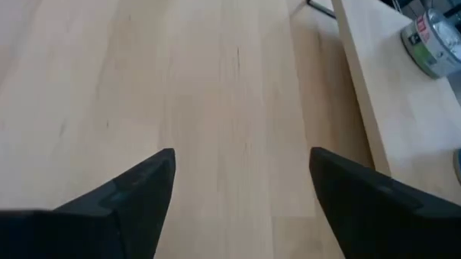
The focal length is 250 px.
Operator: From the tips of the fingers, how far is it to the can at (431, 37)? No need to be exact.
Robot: 13 inches
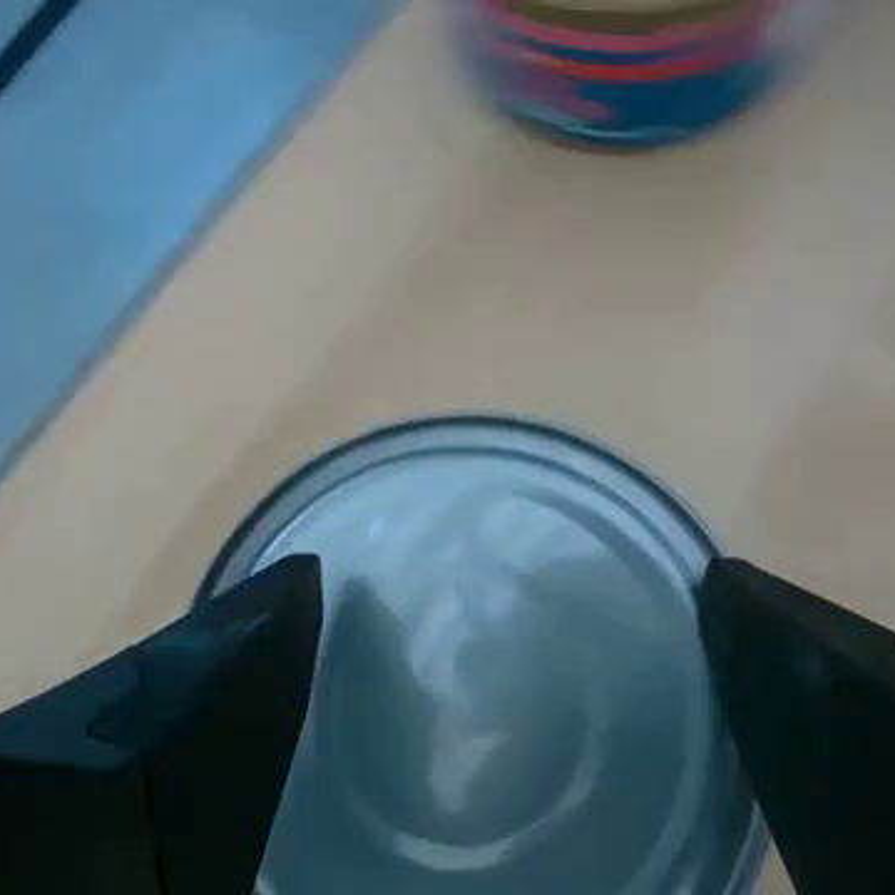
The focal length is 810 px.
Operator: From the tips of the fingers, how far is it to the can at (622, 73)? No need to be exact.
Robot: 4 inches
